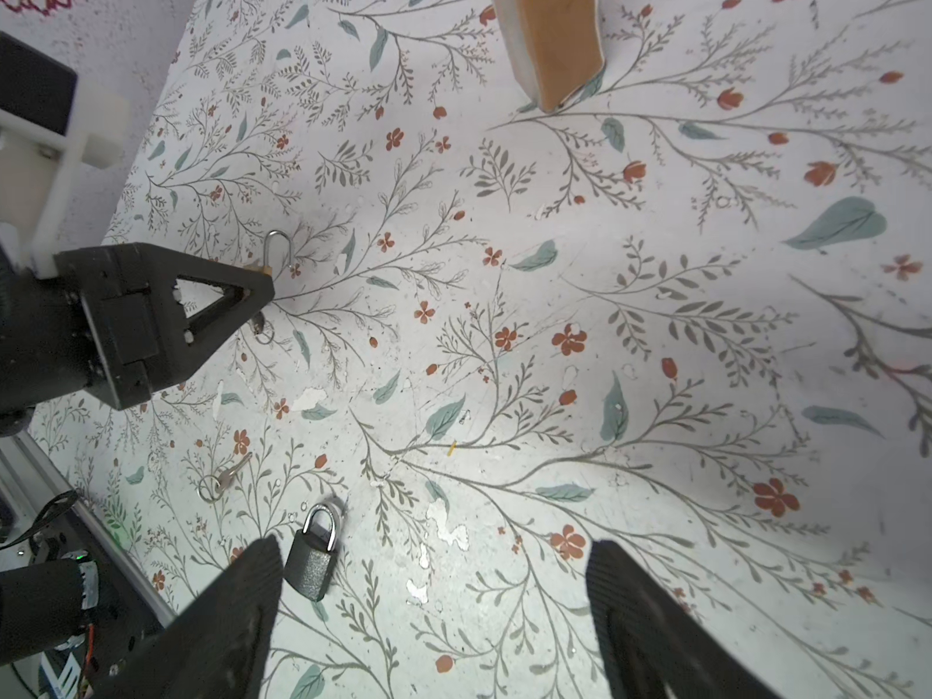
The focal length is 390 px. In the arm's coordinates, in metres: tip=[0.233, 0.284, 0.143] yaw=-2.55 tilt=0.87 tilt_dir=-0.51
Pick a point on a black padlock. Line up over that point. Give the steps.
Black padlock: pixel (313, 557)
Where the gripper would land: (546, 508)
Offset right in the image ≈ -0.144 m
Offset up in the image ≈ -0.031 m
Image right, in the arm's axes = (cos(yaw), sin(yaw)) = (cos(-2.55), sin(-2.55)) = (-0.830, -0.558)
Image up, in the arm's axes = (-sin(yaw), cos(yaw)) = (0.558, -0.830)
Move = offset right · image right + offset up · image up = -0.144 · (-0.830, -0.558) + (-0.031) · (0.558, -0.830) = (0.102, 0.106) m
Goal = tip + move = (0.233, 0.284) + (0.102, 0.106) = (0.335, 0.390) m
Distance to move = √(0.102² + 0.106²) = 0.147 m
Lined up to begin with (within 0.02 m)? 0.147 ≥ 0.02, so no
